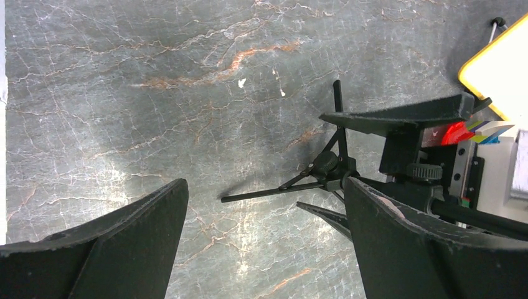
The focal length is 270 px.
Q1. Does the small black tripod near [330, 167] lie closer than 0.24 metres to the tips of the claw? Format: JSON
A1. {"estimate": true}

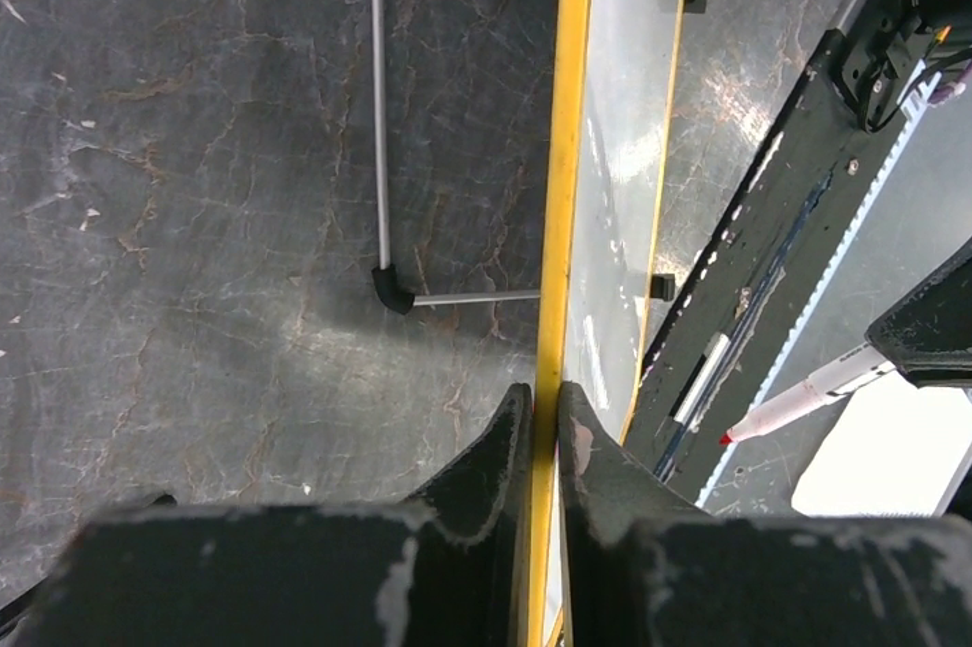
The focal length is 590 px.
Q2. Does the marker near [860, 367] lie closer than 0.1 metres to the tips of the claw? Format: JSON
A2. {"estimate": true}

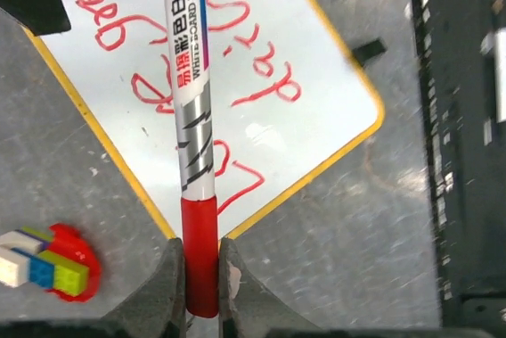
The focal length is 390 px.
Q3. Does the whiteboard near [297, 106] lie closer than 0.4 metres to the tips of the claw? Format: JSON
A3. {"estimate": true}

